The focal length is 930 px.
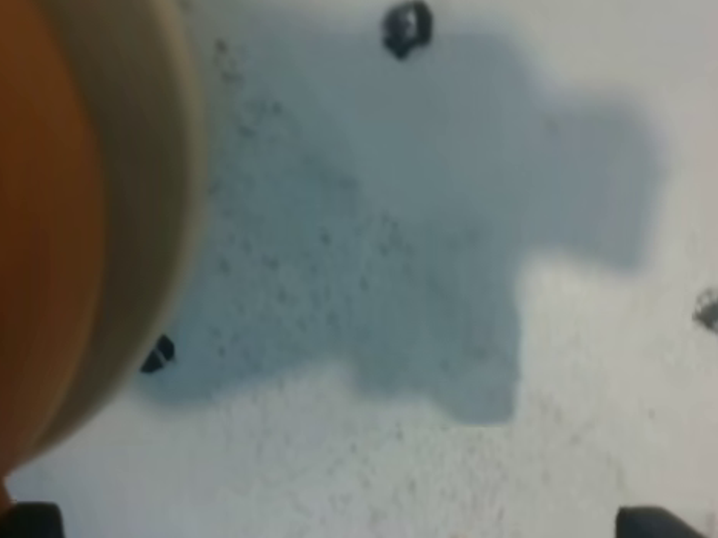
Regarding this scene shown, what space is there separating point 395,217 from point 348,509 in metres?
0.052

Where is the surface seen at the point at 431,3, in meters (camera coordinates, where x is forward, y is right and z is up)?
(0.129, 0.010, 0.036)

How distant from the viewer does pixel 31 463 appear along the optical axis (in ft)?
0.493

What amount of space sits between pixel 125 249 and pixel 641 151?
0.251 ft

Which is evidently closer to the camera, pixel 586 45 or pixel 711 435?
pixel 586 45

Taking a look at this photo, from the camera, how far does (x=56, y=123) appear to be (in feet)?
0.409

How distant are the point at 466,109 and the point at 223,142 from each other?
35 mm

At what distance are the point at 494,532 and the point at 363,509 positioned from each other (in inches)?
0.90

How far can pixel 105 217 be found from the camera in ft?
0.443

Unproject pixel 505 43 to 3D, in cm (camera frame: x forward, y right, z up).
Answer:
(13.1, 2.0, 3.1)

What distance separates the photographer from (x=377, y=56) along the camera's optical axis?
131 millimetres

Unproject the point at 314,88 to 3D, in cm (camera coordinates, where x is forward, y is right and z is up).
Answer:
(13.2, -0.6, 2.5)

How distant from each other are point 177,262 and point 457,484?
60 mm

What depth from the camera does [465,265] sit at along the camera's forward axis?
142mm

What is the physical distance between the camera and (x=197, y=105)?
0.432 feet

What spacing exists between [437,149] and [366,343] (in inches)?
1.26

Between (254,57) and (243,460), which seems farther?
(243,460)

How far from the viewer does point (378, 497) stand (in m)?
0.155

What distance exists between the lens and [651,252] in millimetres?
143

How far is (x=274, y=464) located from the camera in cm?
15.2

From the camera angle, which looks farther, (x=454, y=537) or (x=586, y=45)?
(x=454, y=537)
